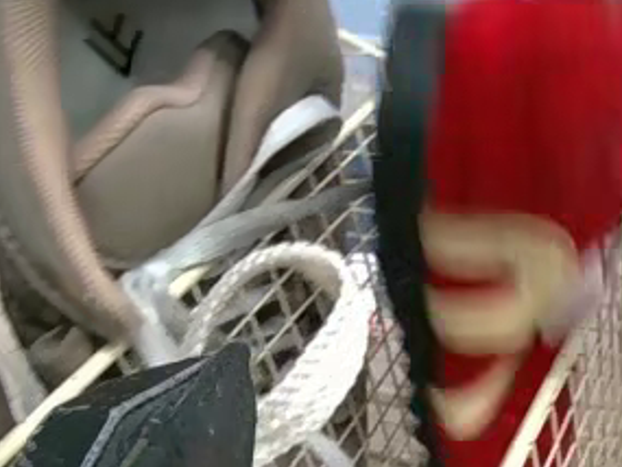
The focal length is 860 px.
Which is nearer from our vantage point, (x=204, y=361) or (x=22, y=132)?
(x=204, y=361)

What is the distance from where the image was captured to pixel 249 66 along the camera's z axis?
197mm

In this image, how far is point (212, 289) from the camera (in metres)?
0.181

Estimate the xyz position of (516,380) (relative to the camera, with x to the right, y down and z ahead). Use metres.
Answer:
(0.047, 0.033, 0.191)

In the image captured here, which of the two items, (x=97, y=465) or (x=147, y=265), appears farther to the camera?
(x=147, y=265)

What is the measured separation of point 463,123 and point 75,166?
0.229 feet

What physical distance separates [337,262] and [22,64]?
0.225 ft

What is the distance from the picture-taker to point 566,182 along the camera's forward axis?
15.5 cm

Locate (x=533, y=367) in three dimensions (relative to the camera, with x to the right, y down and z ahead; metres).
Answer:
(0.051, 0.030, 0.191)

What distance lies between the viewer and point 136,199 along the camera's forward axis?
17.4cm

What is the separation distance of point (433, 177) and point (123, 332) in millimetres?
66

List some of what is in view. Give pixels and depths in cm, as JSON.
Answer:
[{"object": "red shoe", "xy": [533, 210], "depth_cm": 15.9}]

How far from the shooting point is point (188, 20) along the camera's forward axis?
0.222 m

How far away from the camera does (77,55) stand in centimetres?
21.0

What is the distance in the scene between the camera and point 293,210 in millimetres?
200

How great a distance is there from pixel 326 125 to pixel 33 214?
0.077 m

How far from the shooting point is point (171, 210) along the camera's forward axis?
0.181m

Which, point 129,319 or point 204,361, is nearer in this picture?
point 204,361
